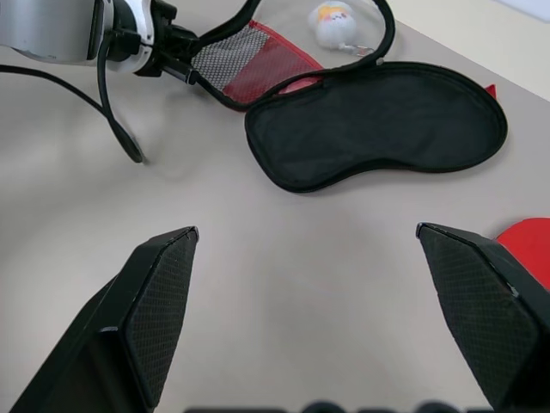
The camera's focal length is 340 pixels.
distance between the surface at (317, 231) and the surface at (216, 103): 168 mm
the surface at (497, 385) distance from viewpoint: 68 mm
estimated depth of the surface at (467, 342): 79 mm
